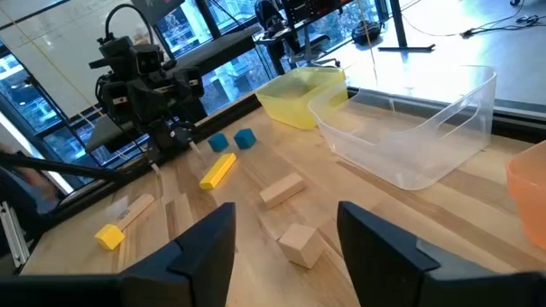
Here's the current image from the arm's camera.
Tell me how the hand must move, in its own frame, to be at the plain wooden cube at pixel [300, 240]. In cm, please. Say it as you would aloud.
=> right by three centimetres, then down by twelve centimetres, then forward by fifteen centimetres
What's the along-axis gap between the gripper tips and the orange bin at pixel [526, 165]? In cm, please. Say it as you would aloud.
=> ten centimetres
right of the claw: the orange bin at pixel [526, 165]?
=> yes
